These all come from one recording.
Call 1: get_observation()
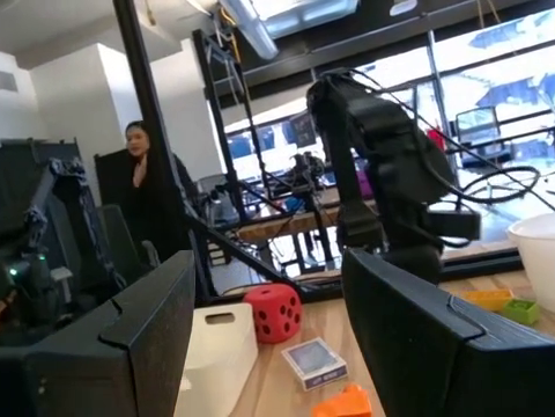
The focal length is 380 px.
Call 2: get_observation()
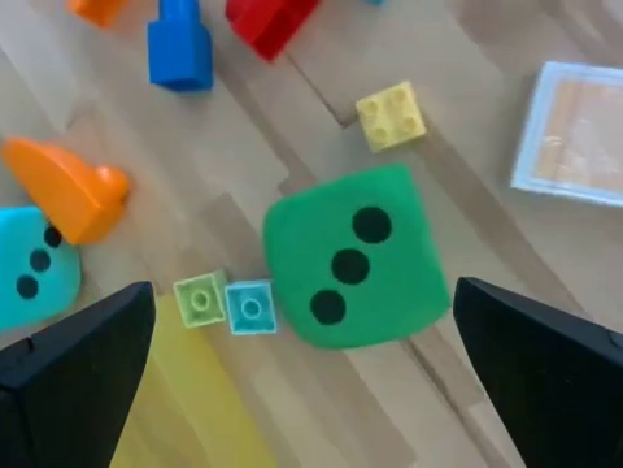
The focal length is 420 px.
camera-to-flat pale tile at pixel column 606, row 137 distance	0.22 m.
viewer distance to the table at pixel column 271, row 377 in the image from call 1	0.55 m.
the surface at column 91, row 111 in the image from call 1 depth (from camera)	4.09 m.
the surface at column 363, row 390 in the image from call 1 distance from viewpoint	0.43 m.
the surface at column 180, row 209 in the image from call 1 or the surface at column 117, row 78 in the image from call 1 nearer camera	The surface at column 180, row 209 in the image from call 1.
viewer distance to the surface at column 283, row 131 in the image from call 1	4.44 m.
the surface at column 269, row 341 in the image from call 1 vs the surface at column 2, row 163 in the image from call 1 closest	The surface at column 269, row 341 in the image from call 1.
